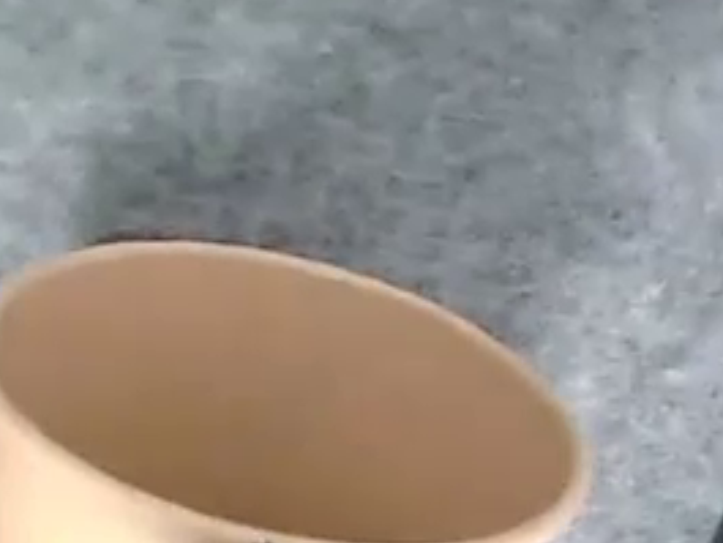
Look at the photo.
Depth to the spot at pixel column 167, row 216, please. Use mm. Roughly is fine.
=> 176
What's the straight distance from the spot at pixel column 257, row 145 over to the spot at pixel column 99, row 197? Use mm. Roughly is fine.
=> 23
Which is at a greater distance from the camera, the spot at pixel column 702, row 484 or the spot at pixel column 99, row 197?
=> spot at pixel column 702, row 484
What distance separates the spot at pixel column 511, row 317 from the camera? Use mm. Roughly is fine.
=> 199
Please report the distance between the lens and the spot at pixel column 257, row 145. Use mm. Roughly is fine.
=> 176
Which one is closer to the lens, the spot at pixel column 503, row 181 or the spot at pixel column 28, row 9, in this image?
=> spot at pixel column 28, row 9
